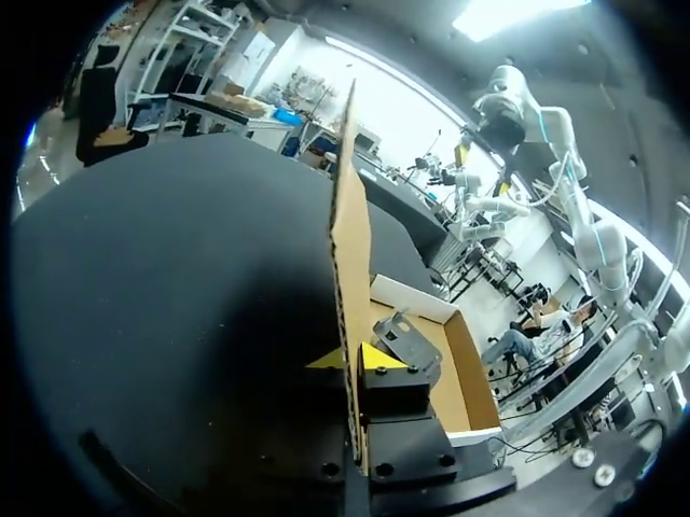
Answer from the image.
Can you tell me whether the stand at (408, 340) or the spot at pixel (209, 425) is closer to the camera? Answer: That's the spot at pixel (209, 425).
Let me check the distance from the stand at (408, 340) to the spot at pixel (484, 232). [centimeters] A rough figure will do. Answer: That's roughly 179 cm.
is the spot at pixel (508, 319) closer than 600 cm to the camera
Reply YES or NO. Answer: YES
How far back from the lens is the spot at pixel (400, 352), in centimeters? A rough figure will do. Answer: 23 cm or so.
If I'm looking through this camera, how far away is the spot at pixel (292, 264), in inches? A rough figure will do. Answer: That's 11 in.
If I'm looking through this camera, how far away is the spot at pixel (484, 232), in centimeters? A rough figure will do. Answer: Its depth is about 167 cm.
